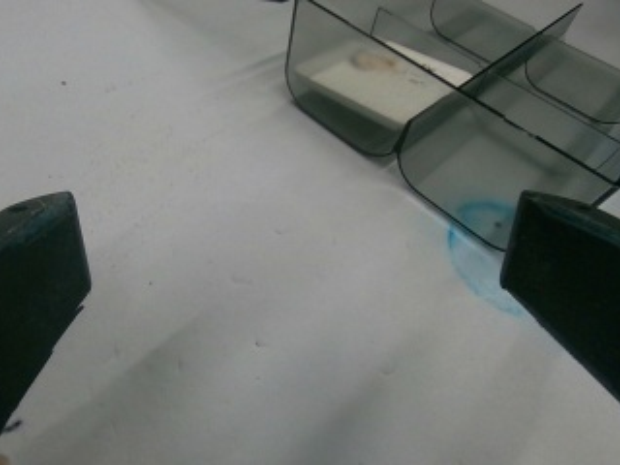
[request] Need depth of the point at column 179, row 293 from the camera. Reply in plain English.
[reply] Depth: 12.3 cm.
[request] Not the pixel distance, the real one: how far is the point at column 22, row 355 from the point at column 194, row 188? Reply in plain English.
[reply] Straight line: 9.3 cm.
[request] quick check: the point at column 194, row 188 or the point at column 411, row 372 closer to cam? Reply in plain English.
[reply] It's the point at column 411, row 372.
[request] When you look at this photo, can you tell me which of the two, the point at column 555, row 279 or the point at column 343, row 202, is positioned farther away from the camera that took it? Reply in plain English.
[reply] Probably the point at column 343, row 202.
[request] How far away does the point at column 601, row 239 sit from the point where this was shot? Reply in plain English.
[reply] 6.6 cm.
[request] Distance of the point at column 22, row 355 from the lens? Reply in plain English.
[reply] Looks like 6.1 cm.
[request] Straight-line distance, the point at column 601, row 239 to the point at column 555, row 279? Reply in plain English.
[reply] They're about 1.1 cm apart.
[request] In three-dimensional space, how far apart are the point at column 343, row 202 and the point at column 179, row 293? Reply in plain English.
[reply] Looks like 6.9 cm.
